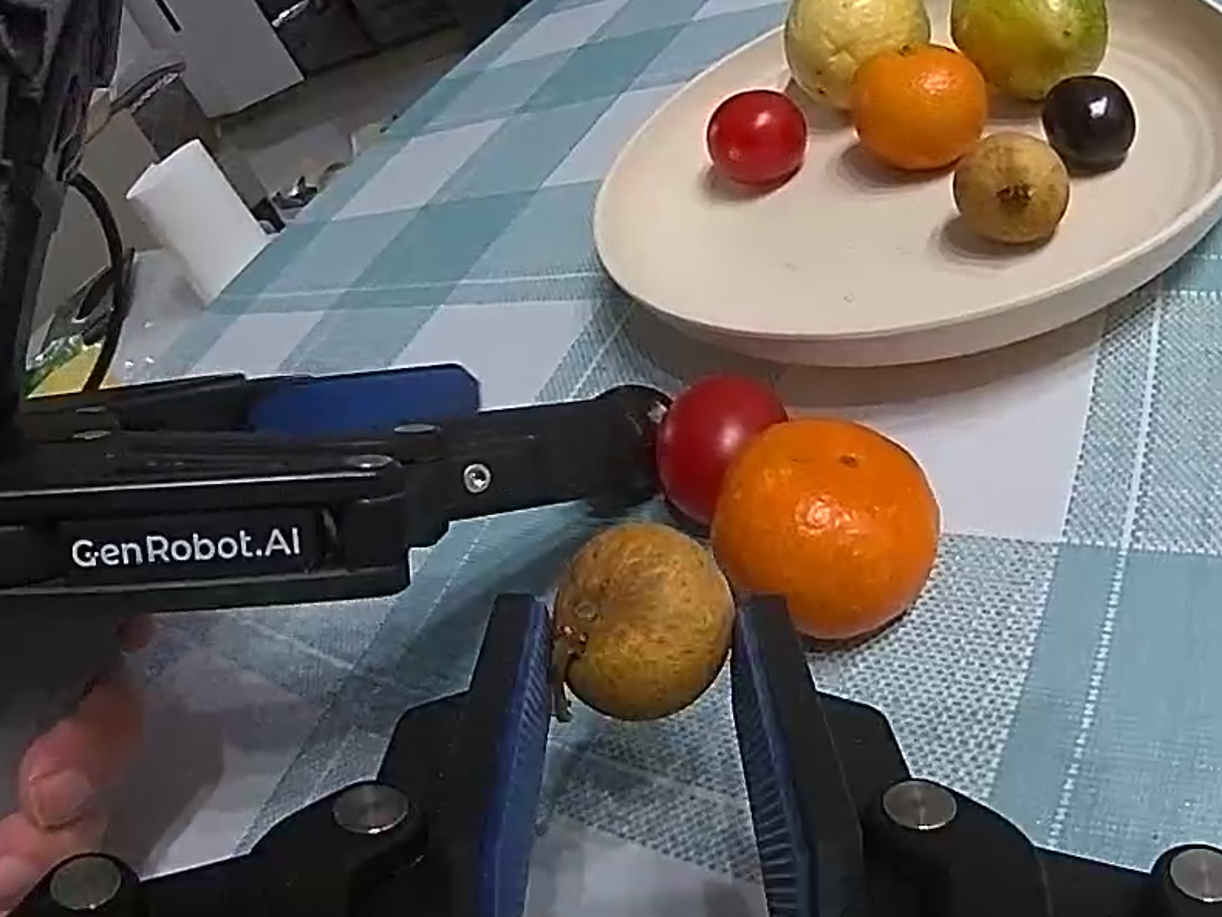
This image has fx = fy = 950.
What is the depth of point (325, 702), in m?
0.217
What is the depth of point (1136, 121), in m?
0.240
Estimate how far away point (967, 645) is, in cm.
16.0
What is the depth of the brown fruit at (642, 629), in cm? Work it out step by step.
True size ≈ 2.7 cm
Edge pixels: (642, 523), (642, 719)
Size in pixels = 719 - 523 = 196 px
Distance from the camera = focal length × true size / size in pixels = 950 × 2.7 / 196 = 13.1 cm
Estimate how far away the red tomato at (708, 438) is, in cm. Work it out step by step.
True size ≈ 3.0 cm
Edge pixels: (665, 495), (752, 380)
Size in pixels = √((752 - 665)² + (495 - 380)²) = 144 px
Distance from the camera = focal length × true size / size in pixels = 950 × 3.0 / 144 = 19.8 cm
